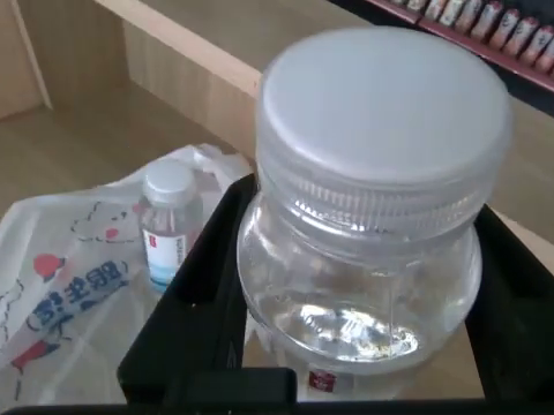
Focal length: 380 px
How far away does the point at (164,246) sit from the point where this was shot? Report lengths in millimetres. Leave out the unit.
318

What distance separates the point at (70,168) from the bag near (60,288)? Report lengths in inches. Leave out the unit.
8.3

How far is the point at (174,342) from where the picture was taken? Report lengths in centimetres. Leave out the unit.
7.6

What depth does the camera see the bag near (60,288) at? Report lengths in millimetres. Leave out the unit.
373

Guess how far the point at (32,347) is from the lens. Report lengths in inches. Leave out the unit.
14.2

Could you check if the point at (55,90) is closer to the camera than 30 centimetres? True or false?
false

